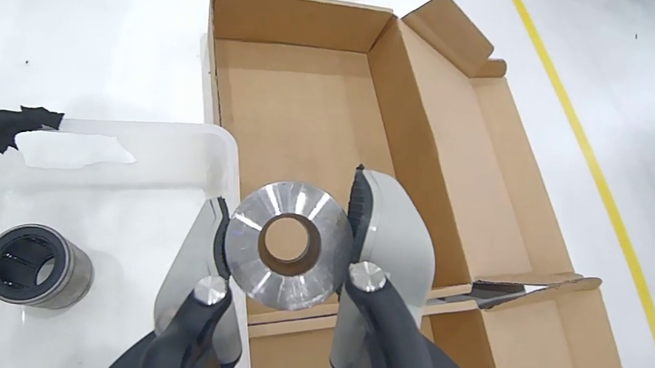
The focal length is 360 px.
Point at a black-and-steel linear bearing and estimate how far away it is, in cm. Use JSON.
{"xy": [37, 268], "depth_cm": 25.9}
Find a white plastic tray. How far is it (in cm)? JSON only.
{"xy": [85, 139], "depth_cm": 24.7}
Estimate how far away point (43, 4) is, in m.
0.362
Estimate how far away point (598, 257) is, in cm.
138.7
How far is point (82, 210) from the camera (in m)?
0.309
